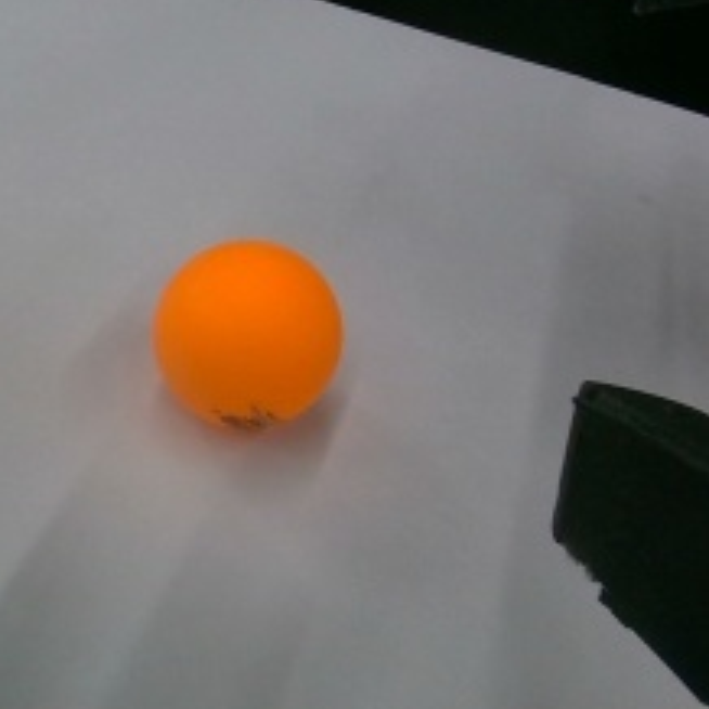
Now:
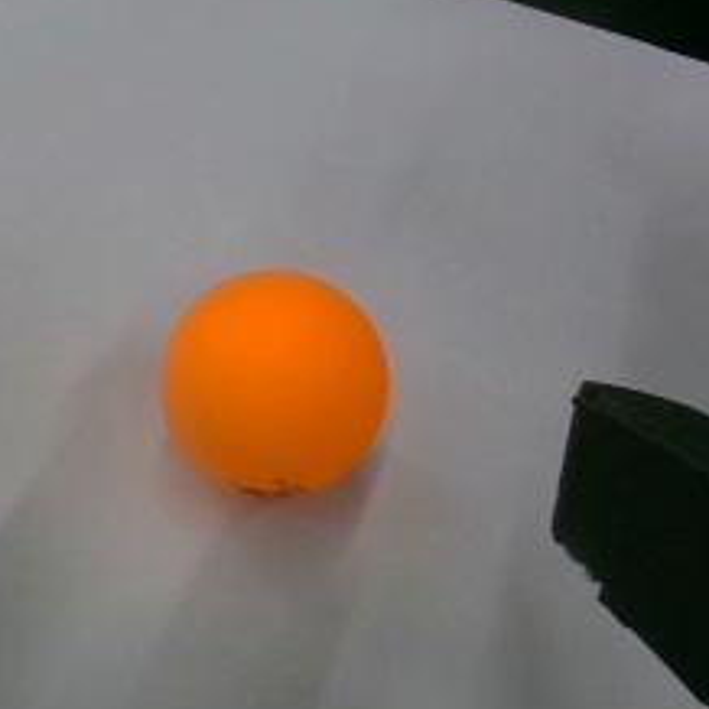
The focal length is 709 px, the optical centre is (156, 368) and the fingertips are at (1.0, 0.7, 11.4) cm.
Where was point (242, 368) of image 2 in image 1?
[222, 314]
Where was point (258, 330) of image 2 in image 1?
[235, 284]
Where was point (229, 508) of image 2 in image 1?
[214, 446]
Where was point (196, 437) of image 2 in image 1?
[185, 375]
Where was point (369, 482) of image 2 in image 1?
[332, 426]
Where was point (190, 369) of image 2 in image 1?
[180, 318]
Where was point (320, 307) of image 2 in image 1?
[288, 271]
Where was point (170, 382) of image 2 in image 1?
[164, 336]
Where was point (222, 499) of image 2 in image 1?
[209, 439]
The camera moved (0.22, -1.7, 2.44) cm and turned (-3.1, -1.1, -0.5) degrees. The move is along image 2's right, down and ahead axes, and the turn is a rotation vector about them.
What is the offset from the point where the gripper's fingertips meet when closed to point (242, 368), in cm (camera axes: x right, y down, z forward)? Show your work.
Match in image 1: (222, 314)
Lens distortion: small
Without the rotation = (222, 314) rotated by (3.1, 1.1, 0.5) degrees = (237, 276)
Disparity in y = 276 - 368 = -92 px
Pixels from centre = 276 - 368 = -92 px
Depth = (focal length × move down - pixels from centre × move ahead) / disparity = (709 × (-1.7) - (-92) × 2.44) / (-92) = (-1205.3 - (-224.48)) / (-92) = -980.82 / (-92) = 10.7 cm
Right of the camera = (x - centre x) × depth / focal length = (242 - 156) × 10.7 / 709 = 1.3 cm
Down from the camera = (y - centre y) × depth / focal length = (368 - 368) × 10.7 / 709 = 0.0 cm
From the fingertips = (right, down, depth) - fingertips = (1.3, 0.0, 10.7) - (1.0, 0.7, 11.4) = (0.3, -0.7, -0.7) cm
Between the fingers? yes
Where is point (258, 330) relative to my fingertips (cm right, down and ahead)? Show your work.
Match in image 1: (235, 284)
Lens distortion: small
Without the rotation = (235, 284) rotated by (3.1, 1.1, 0.5) degrees = (250, 245)
Disparity in y = 245 - 330 = -85 px
Pixels from centre = 245 - 368 = -123 px
Depth = (focal length × move down - pixels from centre × move ahead) / disparity = (709 × (-1.7) - (-123) × 2.44) / (-85) = (-1205.3 - (-300.12)) / (-85) = -905.18 / (-85) = 10.6 cm
Right of the camera = (x - centre x) × depth / focal length = (258 - 156) × 10.6 / 709 = 1.5 cm
Down from the camera = (y - centre y) × depth / focal length = (330 - 368) × 10.6 / 709 = -0.6 cm
From the fingertips = (right, down, depth) - fingertips = (1.5, -0.6, 10.6) - (1.0, 0.7, 11.4) = (0.5, -1.3, -0.8) cm
Between the fingers? maybe
